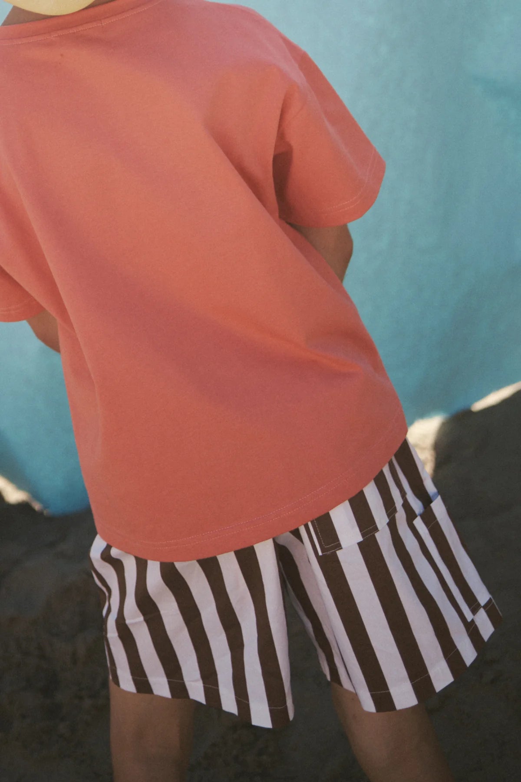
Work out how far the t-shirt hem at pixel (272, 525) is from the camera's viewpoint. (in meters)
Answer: 0.933m
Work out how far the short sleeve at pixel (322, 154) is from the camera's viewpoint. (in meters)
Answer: 0.929m
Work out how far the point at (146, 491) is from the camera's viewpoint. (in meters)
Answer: 0.944m
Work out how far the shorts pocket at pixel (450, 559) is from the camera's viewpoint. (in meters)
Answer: 1.022m
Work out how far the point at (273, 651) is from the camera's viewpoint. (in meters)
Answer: 1.005m
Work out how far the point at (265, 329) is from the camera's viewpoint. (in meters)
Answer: 0.914m
